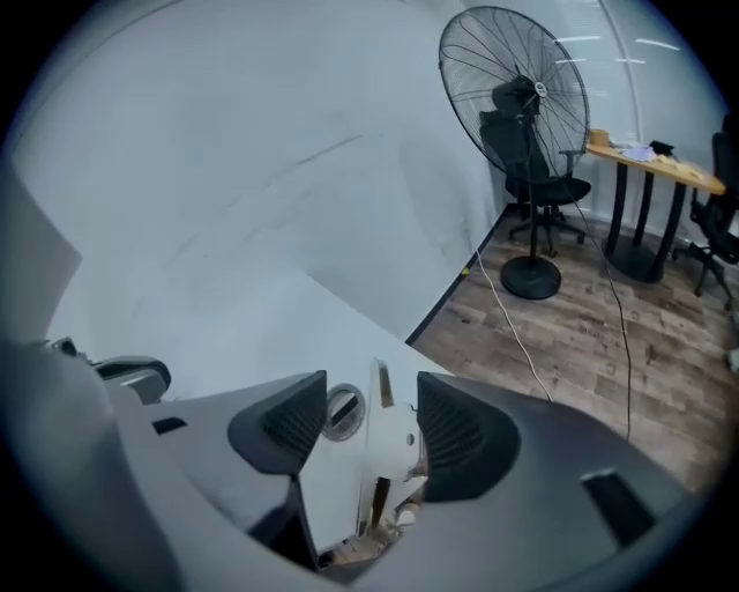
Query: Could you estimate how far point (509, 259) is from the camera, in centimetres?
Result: Roughly 124.4 centimetres.
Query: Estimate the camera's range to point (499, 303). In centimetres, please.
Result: Estimated at 102.4 centimetres.
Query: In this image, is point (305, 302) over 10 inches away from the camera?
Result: Yes
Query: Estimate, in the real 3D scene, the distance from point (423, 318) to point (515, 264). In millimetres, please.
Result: 857 millimetres or so.
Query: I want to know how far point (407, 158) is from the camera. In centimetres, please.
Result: Roughly 72.7 centimetres.
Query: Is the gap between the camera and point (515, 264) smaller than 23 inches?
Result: No
